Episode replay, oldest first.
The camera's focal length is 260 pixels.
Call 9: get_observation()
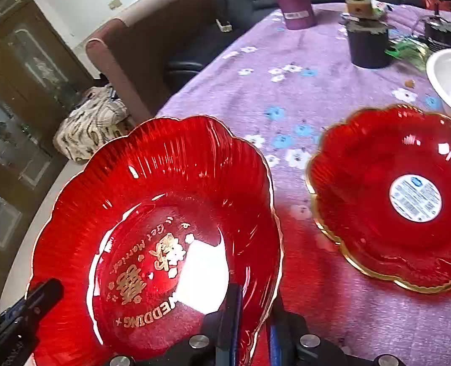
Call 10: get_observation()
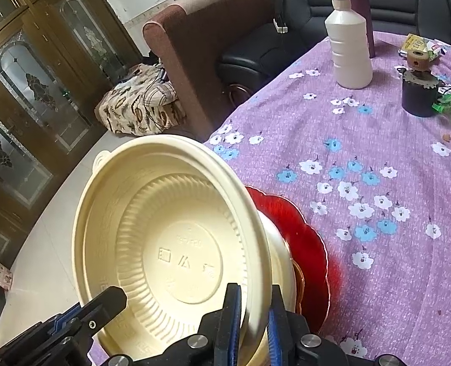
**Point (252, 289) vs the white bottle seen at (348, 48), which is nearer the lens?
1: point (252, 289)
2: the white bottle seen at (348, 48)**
1

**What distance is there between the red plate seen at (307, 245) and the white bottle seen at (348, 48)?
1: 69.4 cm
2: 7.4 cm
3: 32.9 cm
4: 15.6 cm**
3

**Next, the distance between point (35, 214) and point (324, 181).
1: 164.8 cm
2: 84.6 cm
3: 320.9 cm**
3

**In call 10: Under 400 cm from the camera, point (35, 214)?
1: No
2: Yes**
2

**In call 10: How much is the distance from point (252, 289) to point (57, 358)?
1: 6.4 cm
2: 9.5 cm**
2

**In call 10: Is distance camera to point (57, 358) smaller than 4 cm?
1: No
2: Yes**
1

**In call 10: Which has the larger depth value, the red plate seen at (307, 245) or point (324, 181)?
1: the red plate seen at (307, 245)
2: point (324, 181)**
2

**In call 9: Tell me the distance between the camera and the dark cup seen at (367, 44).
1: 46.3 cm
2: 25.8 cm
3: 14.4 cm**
2

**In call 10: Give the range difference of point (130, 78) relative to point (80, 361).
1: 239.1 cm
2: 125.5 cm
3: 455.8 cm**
1

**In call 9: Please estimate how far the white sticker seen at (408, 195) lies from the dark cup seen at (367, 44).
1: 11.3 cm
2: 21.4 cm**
2

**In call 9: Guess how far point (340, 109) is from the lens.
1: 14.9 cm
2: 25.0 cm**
2

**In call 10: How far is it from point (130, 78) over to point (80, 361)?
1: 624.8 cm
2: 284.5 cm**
2

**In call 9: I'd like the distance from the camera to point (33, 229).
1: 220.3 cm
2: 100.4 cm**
1

